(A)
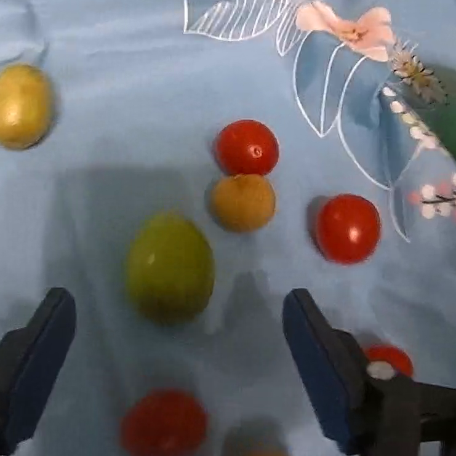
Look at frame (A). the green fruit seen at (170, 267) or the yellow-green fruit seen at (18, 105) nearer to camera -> green fruit
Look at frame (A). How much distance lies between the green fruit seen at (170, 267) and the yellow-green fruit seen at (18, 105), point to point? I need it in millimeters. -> 103
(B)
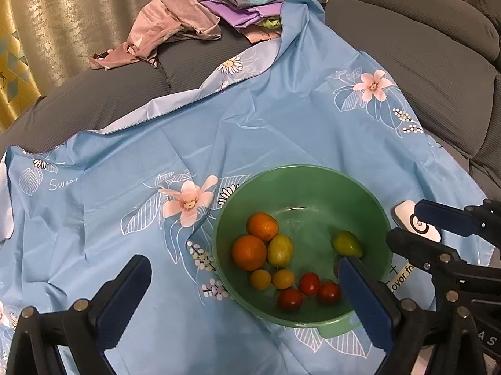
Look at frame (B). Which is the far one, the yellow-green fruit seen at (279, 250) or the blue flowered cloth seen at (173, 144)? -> blue flowered cloth
